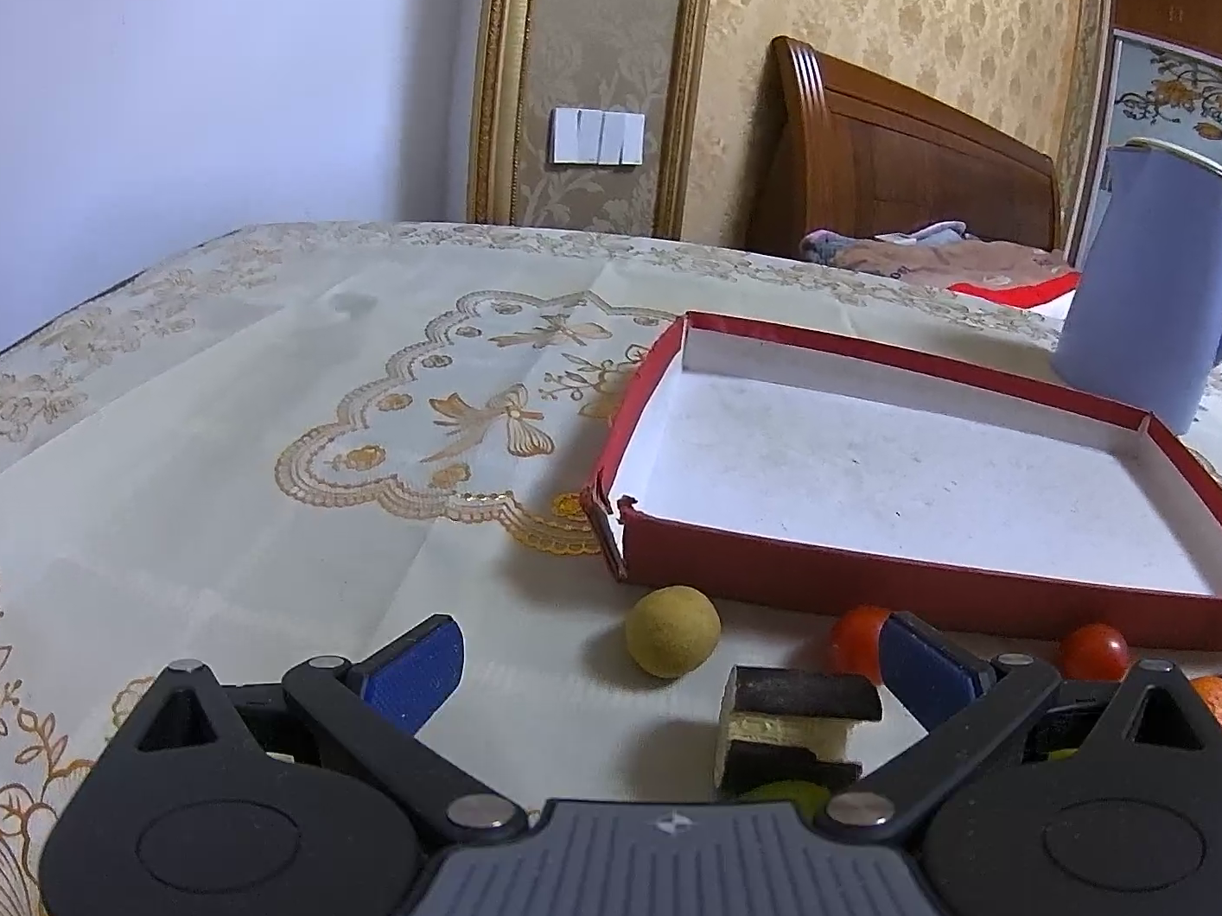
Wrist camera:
Q1. If the blue jug at column 1151, row 317 were pushed a little toward the right edge of the frame, would it get farther from the centre?
A1. Yes.

Q2. After turning the image a quarter turn counterclockwise, would the blue jug at column 1151, row 317 sit below or above the yellowish fruit at column 671, row 625?
A2. Above.

Q3. Compared with the blue jug at column 1151, row 317, does the yellowish fruit at column 671, row 625 need the focus ring turned more toward minimum focus?
A3. Yes.

Q4. Sweeping your gaze down the frame from its upper edge, which would you notice first, the yellowish fruit at column 671, row 625 or the blue jug at column 1151, row 317?
A4. The blue jug.

Q5. Scanning upward from the bottom edge of the image, which of the yellowish fruit at column 671, row 625 or the blue jug at column 1151, row 317 do you hit last?
A5. The blue jug.

Q6. Suppose a cable pulls the blue jug at column 1151, row 317 and the yellowish fruit at column 671, row 625 toward the lens at the same speed. Does the blue jug at column 1151, row 317 arrive first?
A6. No.

